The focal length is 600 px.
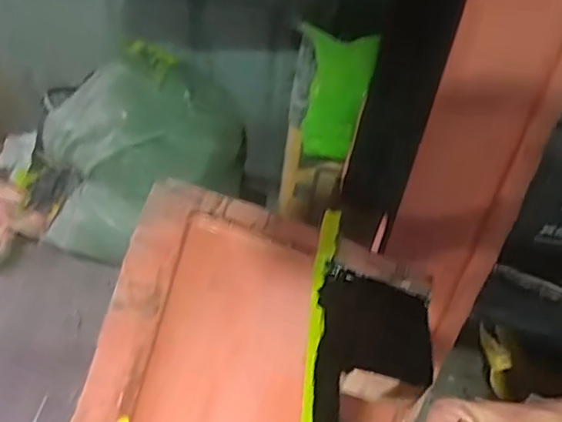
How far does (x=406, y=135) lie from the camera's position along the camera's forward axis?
1314 millimetres

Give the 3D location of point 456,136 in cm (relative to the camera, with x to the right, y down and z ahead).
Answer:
(34.2, -14.5, 117.0)

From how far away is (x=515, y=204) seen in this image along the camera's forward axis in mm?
1045

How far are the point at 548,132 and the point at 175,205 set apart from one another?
25.17 inches

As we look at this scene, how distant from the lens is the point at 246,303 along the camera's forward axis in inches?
21.61

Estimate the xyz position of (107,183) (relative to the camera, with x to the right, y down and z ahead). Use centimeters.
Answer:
(-40.0, -6.3, 138.4)

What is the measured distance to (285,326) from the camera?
0.545 m

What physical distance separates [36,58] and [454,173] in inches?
43.05

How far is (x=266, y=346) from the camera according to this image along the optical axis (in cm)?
53.0

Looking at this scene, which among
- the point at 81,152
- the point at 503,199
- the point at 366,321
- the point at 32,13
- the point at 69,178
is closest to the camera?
the point at 366,321

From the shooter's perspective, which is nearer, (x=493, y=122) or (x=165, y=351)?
(x=165, y=351)

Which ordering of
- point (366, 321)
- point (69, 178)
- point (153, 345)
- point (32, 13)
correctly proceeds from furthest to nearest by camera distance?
point (69, 178), point (32, 13), point (366, 321), point (153, 345)

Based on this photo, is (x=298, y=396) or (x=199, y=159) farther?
(x=199, y=159)

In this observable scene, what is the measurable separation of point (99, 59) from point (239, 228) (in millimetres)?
1103

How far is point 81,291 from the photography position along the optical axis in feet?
5.059

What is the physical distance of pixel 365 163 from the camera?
135.0 cm

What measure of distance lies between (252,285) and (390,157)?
85.0 centimetres

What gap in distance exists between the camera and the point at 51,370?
1.335 m

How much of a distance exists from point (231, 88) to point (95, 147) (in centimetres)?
41.4

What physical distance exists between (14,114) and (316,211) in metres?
0.926

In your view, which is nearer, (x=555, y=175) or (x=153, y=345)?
(x=153, y=345)

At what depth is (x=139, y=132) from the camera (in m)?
1.312

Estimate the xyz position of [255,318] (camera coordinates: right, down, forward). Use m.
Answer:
(-0.023, 0.097, 0.542)
